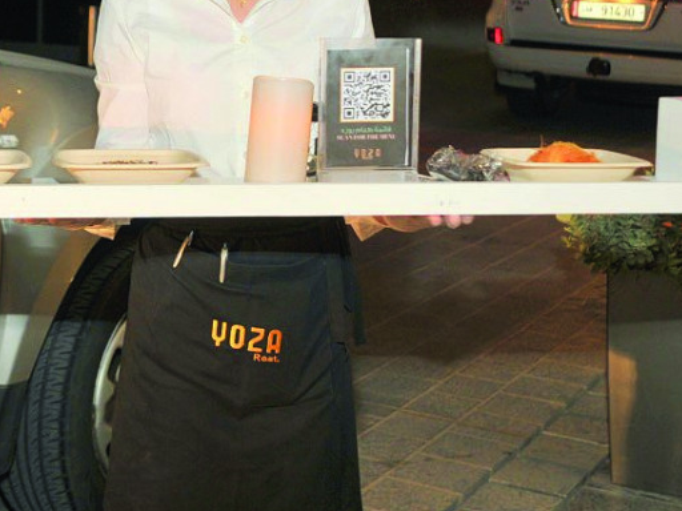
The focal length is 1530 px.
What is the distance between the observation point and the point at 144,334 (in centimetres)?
286

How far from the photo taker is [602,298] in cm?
797

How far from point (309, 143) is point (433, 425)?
315 centimetres

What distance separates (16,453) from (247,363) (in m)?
1.58

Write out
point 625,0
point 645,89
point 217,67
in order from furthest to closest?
point 645,89 → point 625,0 → point 217,67

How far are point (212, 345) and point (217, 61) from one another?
1.77 feet

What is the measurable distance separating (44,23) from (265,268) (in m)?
17.5

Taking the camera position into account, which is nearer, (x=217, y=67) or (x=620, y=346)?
(x=217, y=67)

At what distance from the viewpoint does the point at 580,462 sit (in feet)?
17.5

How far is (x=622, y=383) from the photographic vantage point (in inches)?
197

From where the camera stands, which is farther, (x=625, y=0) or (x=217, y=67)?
(x=625, y=0)

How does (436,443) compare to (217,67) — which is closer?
(217,67)

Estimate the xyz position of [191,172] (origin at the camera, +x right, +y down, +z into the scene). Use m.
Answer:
(-0.26, -0.14, 2.61)

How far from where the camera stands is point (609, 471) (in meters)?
5.24

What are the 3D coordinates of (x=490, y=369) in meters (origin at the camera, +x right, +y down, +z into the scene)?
(0.63, 0.48, 6.50)

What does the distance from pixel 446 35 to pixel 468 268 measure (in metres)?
18.5

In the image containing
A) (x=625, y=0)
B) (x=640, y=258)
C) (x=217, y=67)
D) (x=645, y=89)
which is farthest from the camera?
(x=645, y=89)

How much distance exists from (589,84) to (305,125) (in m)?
14.8

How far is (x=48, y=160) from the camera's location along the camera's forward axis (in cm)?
406

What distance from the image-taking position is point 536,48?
14222 mm

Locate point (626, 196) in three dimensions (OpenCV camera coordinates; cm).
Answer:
(48, -10, 262)

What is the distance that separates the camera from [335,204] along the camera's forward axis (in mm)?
2489

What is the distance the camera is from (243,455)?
282 centimetres
